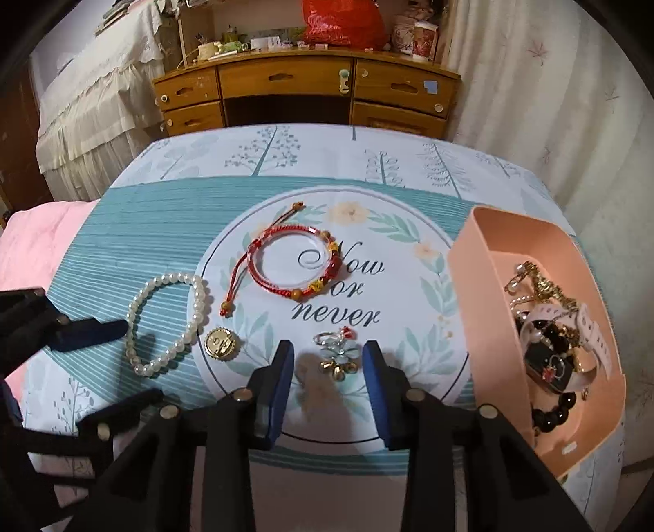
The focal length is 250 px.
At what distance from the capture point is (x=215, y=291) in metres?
0.156

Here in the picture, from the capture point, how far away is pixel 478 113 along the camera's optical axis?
0.456 metres

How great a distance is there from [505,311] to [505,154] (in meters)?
0.551

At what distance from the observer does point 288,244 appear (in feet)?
0.587

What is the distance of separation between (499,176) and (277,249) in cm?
30.5

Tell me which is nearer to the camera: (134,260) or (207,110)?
(134,260)

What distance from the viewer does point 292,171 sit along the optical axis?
0.751ft

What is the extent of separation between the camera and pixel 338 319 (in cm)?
14.9

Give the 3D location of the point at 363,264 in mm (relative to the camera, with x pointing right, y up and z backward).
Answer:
(25, 12, -170)

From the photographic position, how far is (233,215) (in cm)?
19.5

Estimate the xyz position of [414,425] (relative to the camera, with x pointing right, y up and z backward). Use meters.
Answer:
(0.027, -0.045, -0.066)

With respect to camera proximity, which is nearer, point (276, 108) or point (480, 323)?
point (480, 323)

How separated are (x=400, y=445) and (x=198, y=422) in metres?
0.067

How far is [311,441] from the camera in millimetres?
111

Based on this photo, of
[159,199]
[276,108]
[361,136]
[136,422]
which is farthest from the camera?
[276,108]

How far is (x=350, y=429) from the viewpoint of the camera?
115 mm

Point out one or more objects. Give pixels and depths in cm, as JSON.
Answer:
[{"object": "small charm", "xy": [337, 354], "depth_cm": 13.7}, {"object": "pink box", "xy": [474, 287], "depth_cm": 13.6}, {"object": "printed cloth", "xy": [123, 229], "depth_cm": 18.9}]

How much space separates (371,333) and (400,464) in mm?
79
